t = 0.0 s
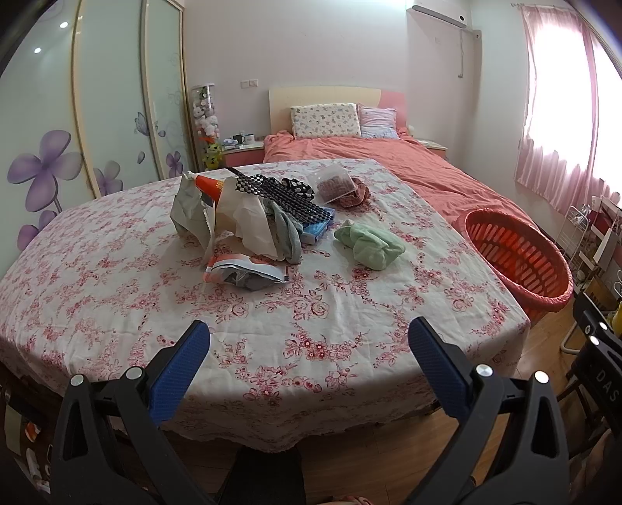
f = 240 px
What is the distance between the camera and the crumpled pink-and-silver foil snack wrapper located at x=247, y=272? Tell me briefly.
I'd say 23.5 centimeters.
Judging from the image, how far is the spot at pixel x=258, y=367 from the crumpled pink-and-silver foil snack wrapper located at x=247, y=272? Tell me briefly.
Looks like 9.8 centimeters.
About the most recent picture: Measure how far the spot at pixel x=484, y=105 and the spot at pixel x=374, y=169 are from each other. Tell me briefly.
Looks like 300.3 centimeters.
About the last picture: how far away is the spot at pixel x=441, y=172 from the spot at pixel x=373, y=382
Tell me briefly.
Around 164.3 centimeters, point to point.
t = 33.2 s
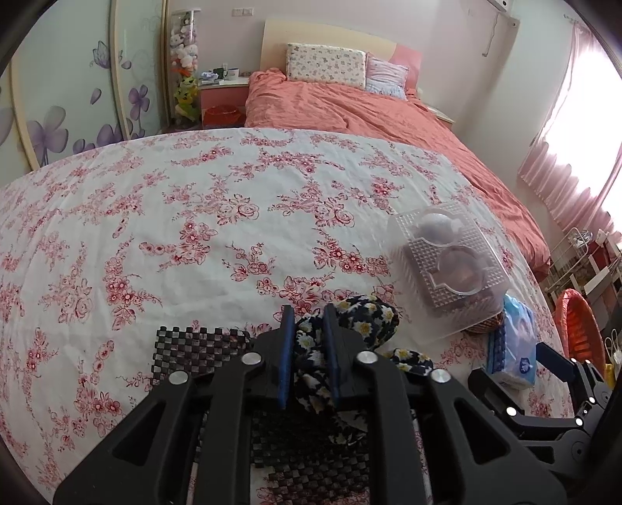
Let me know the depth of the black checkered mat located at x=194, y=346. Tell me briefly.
11.4 centimeters.
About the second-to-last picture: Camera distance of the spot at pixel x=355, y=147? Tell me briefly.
About 186.6 centimeters from the camera.
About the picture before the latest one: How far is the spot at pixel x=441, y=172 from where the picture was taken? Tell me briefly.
Depth: 140.0 centimeters.
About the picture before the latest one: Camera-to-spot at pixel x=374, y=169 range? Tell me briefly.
That's 56.3 centimeters.
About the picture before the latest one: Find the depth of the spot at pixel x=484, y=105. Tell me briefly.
It's roughly 197.8 centimeters from the lens.
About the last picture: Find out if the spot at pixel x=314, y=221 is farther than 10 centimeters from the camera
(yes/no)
yes
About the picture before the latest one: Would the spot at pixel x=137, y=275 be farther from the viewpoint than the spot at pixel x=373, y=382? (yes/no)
yes
